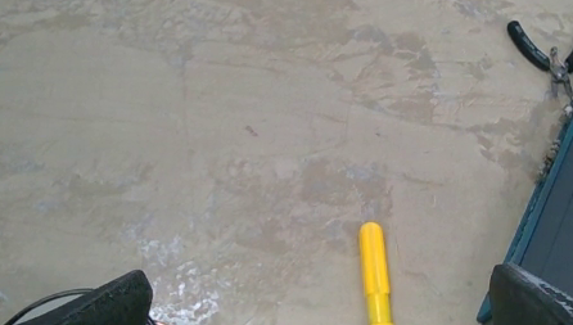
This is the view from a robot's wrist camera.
larger camera distance point (510, 52) or point (569, 166):
Point (510, 52).
more distant: point (85, 180) or point (116, 16):
Point (116, 16).
depth of point (302, 89):
19.0 in.
direct distance point (569, 166)–point (208, 87):
11.8 in.
